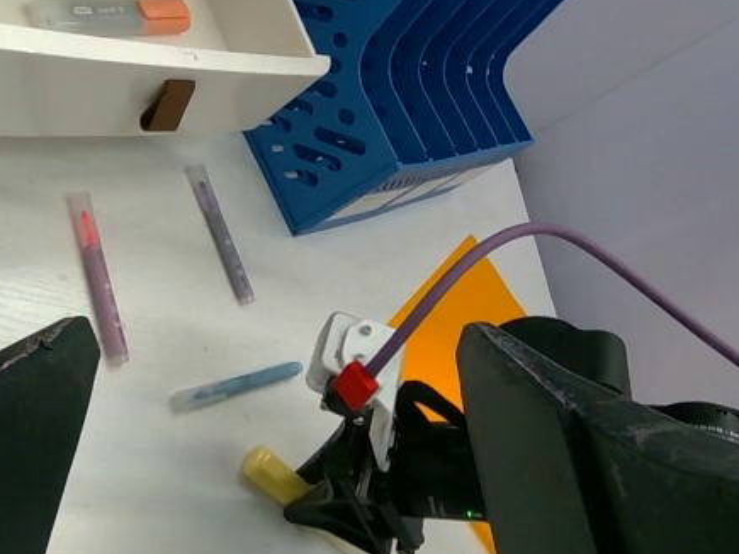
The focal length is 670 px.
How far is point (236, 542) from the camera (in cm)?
43.3
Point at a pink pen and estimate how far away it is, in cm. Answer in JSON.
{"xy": [99, 298], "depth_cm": 43.1}
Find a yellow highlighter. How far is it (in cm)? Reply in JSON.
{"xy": [264, 474], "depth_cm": 45.5}
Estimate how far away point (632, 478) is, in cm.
7.2
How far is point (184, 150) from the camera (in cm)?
54.9
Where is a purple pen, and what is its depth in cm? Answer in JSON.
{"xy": [221, 237], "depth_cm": 53.1}
